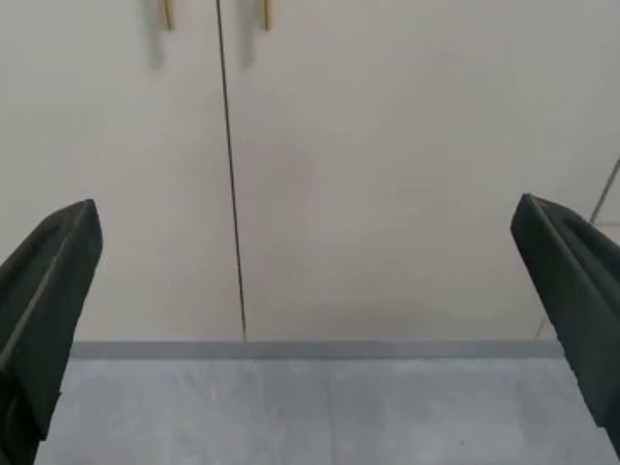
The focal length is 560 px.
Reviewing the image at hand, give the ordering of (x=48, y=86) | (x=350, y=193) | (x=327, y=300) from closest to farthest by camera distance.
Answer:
1. (x=48, y=86)
2. (x=350, y=193)
3. (x=327, y=300)

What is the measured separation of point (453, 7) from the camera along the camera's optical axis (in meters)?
0.478

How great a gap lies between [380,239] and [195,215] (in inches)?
8.40

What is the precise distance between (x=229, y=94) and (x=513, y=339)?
0.530m

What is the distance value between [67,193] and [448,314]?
0.495 m

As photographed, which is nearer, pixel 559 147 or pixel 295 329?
pixel 559 147

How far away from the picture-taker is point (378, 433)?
76.8 centimetres

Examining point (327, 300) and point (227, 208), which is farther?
point (327, 300)

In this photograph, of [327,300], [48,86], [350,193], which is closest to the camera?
[48,86]

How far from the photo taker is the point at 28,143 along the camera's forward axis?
53.6 centimetres

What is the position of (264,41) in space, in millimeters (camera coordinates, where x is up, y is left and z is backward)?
(166, 41, -485)

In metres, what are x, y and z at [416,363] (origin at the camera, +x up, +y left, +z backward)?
(-0.202, -0.161, -0.862)

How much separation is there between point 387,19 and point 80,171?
33.5 cm

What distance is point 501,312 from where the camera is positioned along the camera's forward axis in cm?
75.0

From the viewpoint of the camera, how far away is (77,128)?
0.529m

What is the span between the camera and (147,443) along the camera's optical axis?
2.389 feet

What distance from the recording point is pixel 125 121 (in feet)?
1.726

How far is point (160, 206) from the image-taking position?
23.48 inches

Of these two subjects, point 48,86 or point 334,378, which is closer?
point 48,86

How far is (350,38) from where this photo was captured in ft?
1.603

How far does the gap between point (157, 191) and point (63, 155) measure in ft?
0.329

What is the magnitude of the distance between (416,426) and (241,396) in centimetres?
25.0

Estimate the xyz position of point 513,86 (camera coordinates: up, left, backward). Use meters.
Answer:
(0.135, -0.187, -0.530)
